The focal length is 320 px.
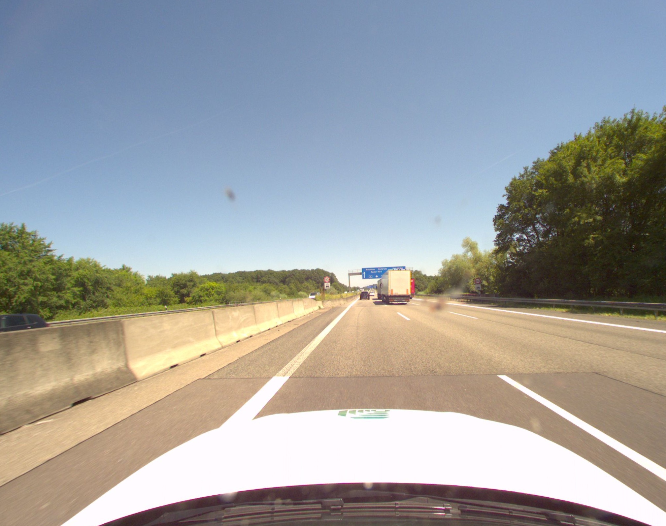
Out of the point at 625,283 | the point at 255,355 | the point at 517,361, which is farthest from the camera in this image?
the point at 625,283

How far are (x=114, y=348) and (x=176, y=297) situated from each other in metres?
51.0

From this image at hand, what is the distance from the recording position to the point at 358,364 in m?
6.65

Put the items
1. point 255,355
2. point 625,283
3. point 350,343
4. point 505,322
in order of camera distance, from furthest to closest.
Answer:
point 625,283
point 505,322
point 350,343
point 255,355

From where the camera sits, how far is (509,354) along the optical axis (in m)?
7.10

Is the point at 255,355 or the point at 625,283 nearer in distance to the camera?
the point at 255,355

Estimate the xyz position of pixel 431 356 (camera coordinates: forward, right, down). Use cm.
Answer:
(708, 232, 214)

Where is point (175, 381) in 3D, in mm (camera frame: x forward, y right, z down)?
(5914, -2819, 2128)

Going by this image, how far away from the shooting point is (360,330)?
12797mm

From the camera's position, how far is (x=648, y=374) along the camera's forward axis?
4.95 m

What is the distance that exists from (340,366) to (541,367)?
393 centimetres

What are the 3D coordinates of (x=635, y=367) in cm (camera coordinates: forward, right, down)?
(551, 580, 196)

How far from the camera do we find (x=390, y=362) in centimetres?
666

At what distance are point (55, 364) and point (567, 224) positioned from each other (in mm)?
30968

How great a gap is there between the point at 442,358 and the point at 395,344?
7.01 ft

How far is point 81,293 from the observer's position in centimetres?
5105

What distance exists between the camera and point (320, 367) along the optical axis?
6.41 meters

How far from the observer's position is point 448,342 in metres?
9.05

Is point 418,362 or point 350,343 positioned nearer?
point 418,362

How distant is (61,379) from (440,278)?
79.2 m

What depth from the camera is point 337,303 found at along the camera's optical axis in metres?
38.5

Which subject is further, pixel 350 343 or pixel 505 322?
pixel 505 322

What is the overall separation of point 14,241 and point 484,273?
70.7 m
